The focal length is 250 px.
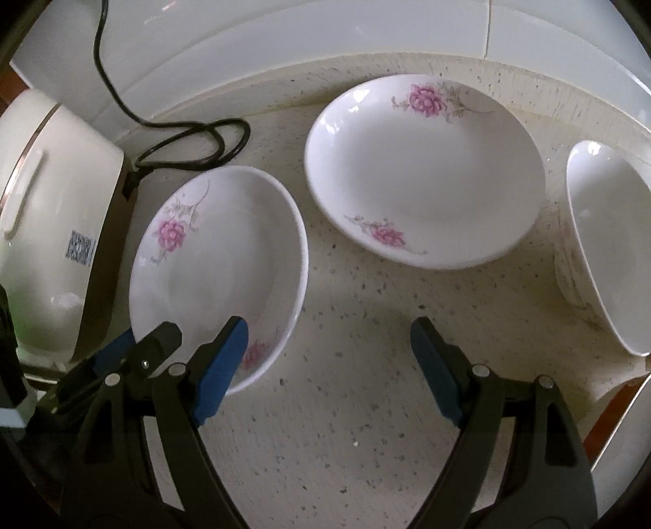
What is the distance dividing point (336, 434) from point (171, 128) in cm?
29.8

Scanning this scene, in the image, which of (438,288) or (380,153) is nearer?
(438,288)

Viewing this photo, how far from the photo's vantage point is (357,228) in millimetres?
116

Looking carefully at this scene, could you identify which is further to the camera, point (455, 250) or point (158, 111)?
point (158, 111)

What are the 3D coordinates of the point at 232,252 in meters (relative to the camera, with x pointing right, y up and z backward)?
(-0.060, 0.004, -0.150)

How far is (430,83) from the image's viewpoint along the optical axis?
132mm

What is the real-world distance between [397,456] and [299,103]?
0.239 meters

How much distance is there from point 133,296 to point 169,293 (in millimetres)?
33

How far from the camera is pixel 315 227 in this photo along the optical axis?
141 mm

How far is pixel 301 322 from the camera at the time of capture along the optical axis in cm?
12.3

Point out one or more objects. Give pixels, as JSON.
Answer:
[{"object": "white tiled wall", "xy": [325, 41]}, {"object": "white bowl", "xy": [606, 244]}]

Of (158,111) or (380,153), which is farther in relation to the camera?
(158,111)

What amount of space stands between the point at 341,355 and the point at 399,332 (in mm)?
29

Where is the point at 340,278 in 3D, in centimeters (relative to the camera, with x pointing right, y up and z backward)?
(0.6, -1.0, -12.6)

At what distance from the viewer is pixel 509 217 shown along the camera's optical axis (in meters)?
0.101

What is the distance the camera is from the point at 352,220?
120 millimetres

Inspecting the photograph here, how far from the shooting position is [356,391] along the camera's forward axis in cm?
10.3

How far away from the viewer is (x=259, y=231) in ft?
0.486
